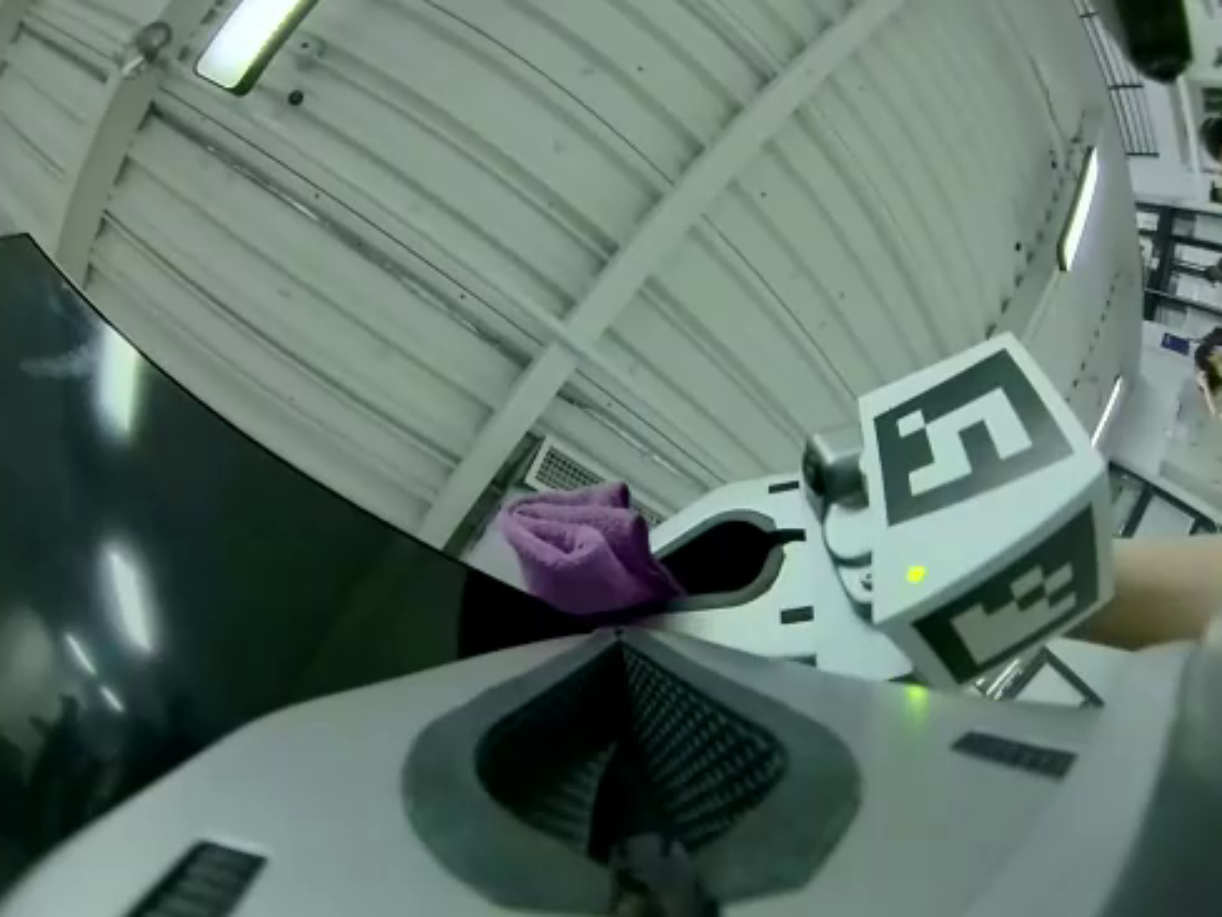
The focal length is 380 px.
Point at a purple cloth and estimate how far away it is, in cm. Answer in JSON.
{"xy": [584, 549], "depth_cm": 13.7}
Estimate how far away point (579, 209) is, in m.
1.102
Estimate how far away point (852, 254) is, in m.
1.320
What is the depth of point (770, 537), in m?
0.150
